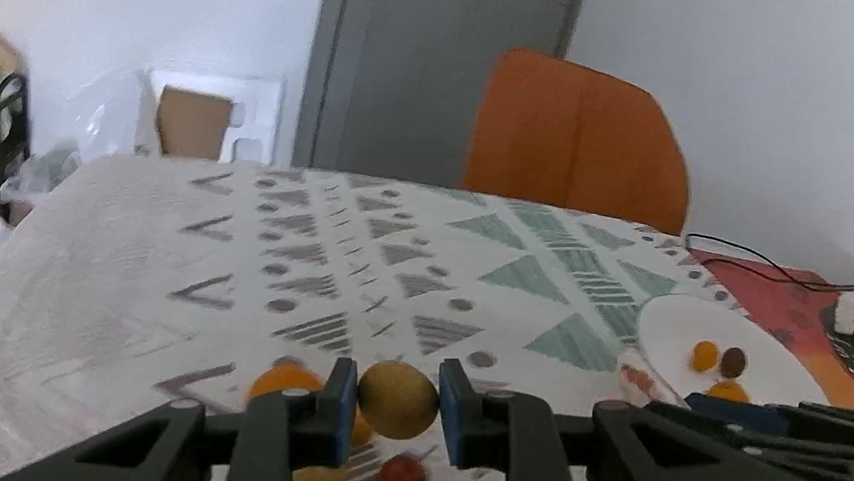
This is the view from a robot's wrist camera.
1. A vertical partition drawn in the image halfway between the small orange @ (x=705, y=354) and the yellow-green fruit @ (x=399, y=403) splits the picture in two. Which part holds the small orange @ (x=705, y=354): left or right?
Right
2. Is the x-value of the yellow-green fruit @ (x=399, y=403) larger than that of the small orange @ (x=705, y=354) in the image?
No
